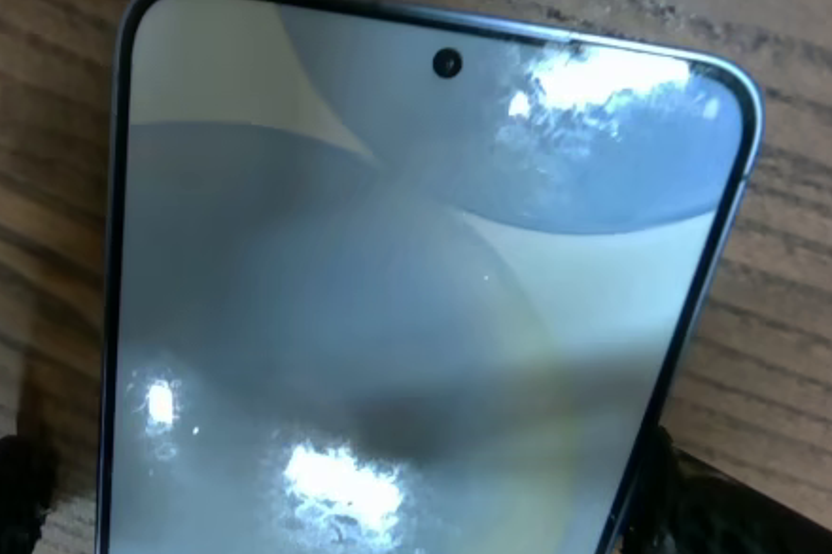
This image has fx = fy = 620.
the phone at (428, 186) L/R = right
